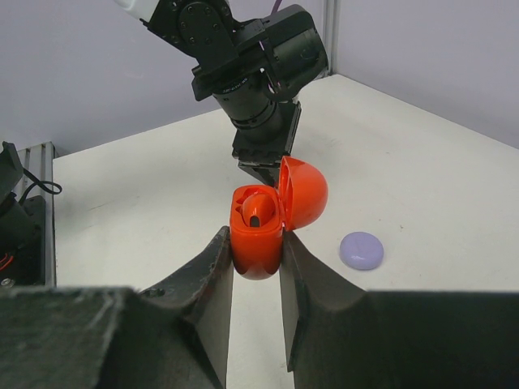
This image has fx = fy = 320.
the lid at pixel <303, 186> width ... 1.9cm
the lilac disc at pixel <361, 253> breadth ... 4.8cm
